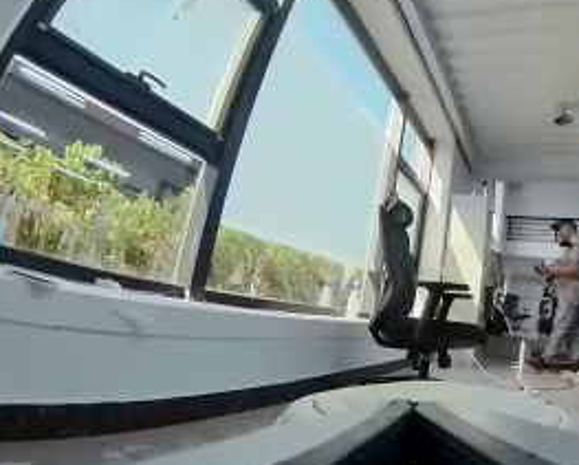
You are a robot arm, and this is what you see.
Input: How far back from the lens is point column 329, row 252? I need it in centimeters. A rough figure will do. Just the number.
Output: 223
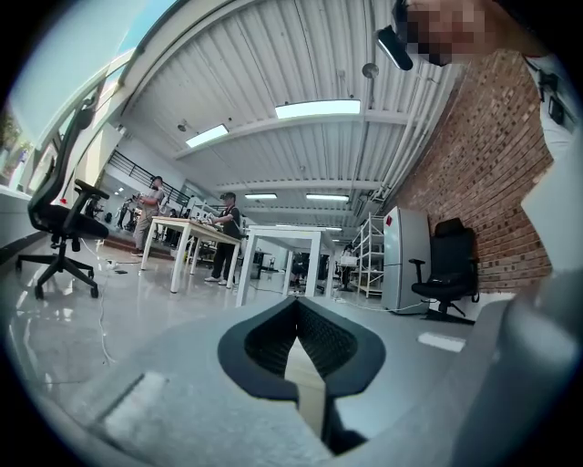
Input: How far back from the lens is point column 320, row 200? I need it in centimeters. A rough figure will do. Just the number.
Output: 443
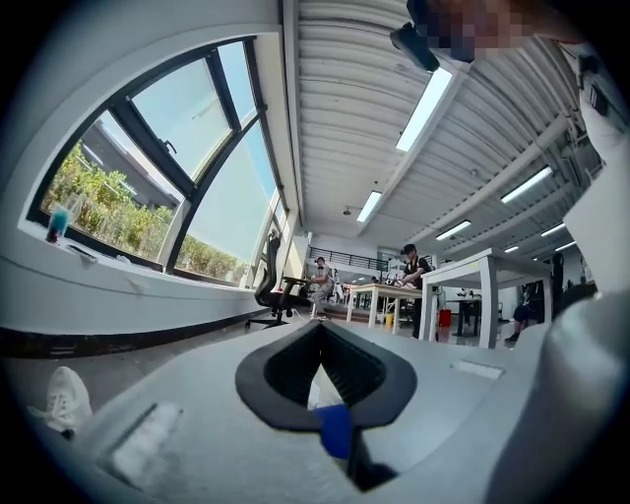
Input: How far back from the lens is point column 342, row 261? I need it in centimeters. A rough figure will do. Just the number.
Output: 462
